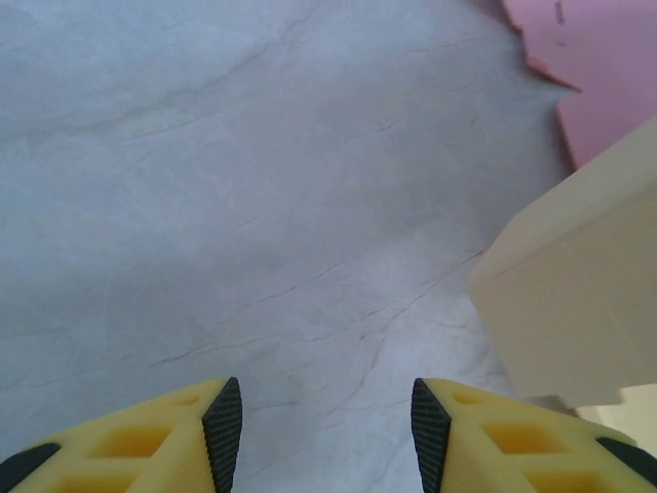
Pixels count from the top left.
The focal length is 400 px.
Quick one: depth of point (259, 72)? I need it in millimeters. 205 millimeters
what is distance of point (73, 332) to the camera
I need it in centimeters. 14.3 centimeters
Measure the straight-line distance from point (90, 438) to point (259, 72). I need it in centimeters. 18.5 centimeters
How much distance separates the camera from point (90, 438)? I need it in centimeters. 6.4 centimeters
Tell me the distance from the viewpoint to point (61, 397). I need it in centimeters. 13.5 centimeters
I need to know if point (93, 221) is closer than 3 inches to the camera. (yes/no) no
